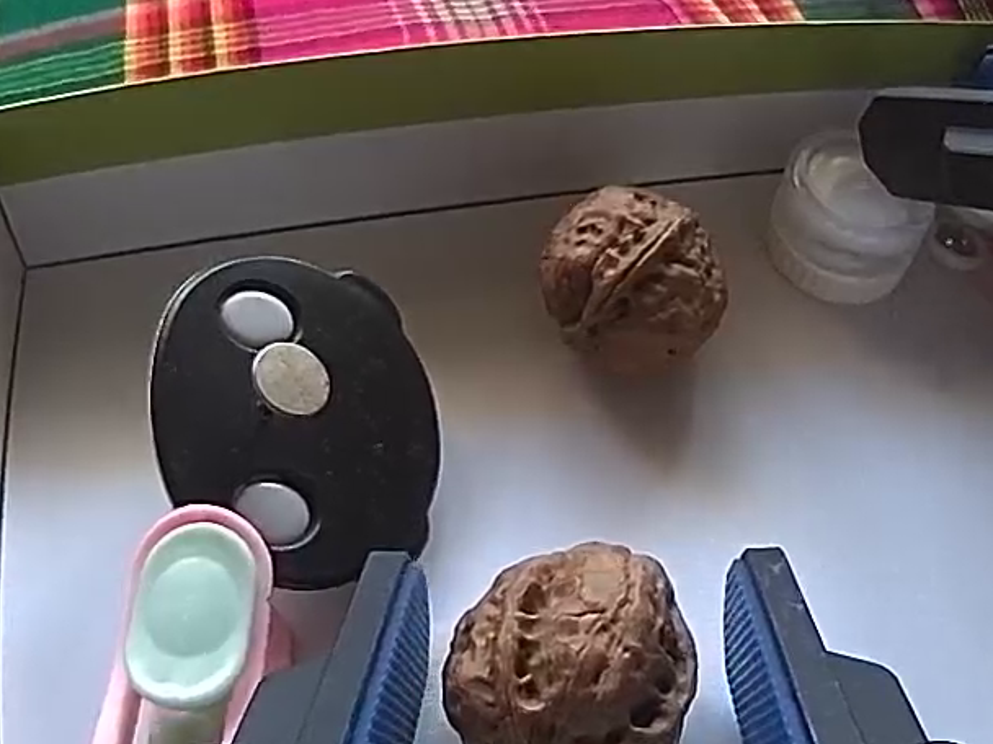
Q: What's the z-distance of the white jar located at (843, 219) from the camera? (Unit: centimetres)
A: 16.0 cm
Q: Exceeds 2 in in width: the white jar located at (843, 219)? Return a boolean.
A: False
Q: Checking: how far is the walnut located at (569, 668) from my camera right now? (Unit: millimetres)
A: 98 mm
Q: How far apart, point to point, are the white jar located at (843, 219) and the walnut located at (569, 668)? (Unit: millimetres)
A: 92 mm
